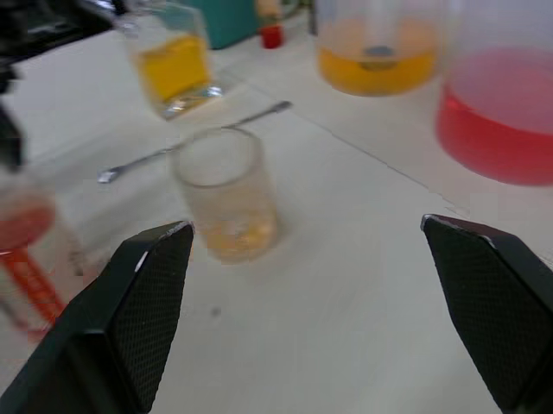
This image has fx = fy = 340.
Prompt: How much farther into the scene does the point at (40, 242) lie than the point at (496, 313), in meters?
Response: 0.128 m

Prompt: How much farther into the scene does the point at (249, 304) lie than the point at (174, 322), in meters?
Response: 0.179 m

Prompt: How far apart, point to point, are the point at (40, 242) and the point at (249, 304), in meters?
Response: 0.146 m

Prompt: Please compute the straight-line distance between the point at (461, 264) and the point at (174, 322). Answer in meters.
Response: 0.073 m

